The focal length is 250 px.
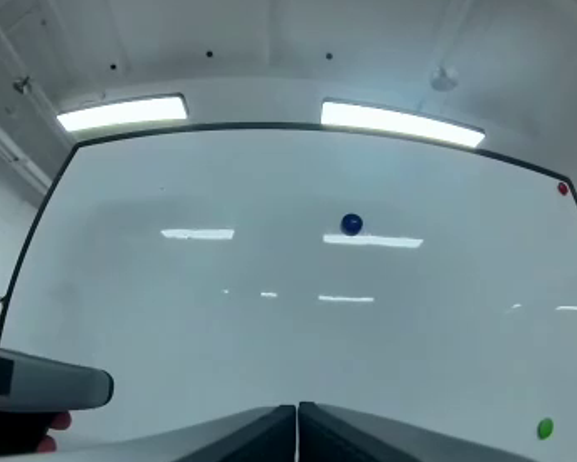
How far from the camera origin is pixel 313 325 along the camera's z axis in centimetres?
29.2

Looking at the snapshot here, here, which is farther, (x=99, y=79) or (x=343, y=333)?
(x=99, y=79)

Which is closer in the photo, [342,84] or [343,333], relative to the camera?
[343,333]

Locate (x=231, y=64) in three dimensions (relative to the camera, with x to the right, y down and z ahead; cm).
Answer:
(-54.0, -161.9, 228.3)

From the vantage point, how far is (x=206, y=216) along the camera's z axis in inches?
14.95

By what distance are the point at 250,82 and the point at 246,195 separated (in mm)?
2304

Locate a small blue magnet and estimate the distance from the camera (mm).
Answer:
(352, 228), 359 mm

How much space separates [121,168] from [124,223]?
145 mm

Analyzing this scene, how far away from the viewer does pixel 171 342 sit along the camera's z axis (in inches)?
11.20

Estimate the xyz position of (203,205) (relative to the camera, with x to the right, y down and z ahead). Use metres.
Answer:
(-0.133, -0.043, 0.392)

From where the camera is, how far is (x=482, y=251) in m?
0.339

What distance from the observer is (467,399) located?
0.234m

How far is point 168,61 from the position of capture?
7.286 feet

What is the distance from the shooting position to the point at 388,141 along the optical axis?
46.0 centimetres

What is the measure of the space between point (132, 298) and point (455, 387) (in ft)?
1.476

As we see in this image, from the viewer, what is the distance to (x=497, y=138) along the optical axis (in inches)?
93.78

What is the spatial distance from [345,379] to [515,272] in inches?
12.86

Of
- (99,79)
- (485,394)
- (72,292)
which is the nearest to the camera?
(485,394)
